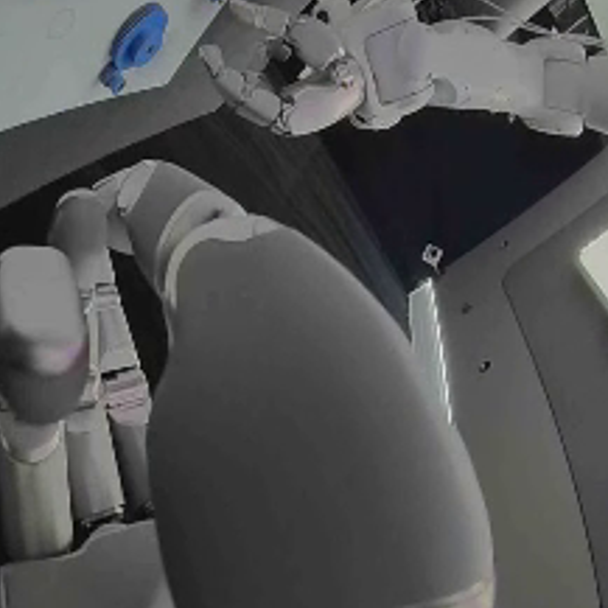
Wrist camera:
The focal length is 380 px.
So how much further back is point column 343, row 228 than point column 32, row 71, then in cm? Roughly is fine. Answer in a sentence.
Along the optical axis, point column 343, row 228 is offset behind point column 32, row 71 by 229 centimeters.
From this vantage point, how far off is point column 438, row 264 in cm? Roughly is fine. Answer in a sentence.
The camera is separated from point column 438, row 264 by 335 centimeters.
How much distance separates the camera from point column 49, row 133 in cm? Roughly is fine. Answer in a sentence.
Point column 49, row 133 has a depth from the camera of 28 centimeters.
